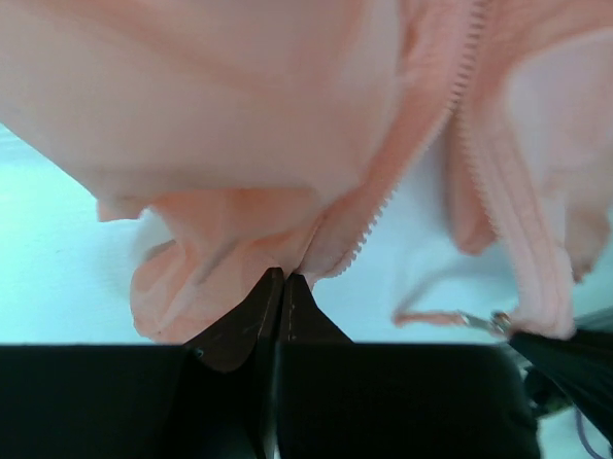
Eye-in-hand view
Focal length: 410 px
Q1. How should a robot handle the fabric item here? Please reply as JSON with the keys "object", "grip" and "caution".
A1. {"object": "peach-pink fabric item with a zipper", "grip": "pinch the cloth edge gently but firmly", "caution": "avoid yanking, so the fabric and zipper teeth are not damaged"}

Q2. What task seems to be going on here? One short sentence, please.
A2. The grippers seem to be handling a zippered fabric item, perhaps to zip, unzip or arrange it.

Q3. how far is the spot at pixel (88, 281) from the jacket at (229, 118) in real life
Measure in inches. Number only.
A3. 4.6

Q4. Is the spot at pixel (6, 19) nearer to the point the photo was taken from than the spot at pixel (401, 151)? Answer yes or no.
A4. Yes.

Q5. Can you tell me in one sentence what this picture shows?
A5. A close-up view shows dark gripper fingers at a peach-pink piece of fabric with an open zipper, lying over a pale bluish surface.

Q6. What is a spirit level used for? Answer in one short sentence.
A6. A spirit level is used to check whether a surface is perfectly horizontal or vertical.

